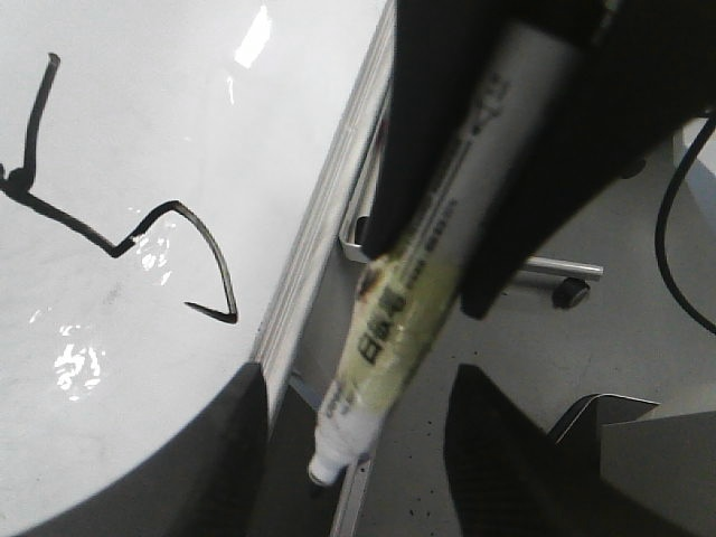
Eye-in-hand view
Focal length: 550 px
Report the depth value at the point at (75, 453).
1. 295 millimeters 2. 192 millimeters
2
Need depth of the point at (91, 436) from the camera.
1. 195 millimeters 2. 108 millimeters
1
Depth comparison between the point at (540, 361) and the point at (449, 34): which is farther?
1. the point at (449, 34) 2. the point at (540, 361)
2
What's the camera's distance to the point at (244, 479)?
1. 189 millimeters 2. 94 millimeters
2
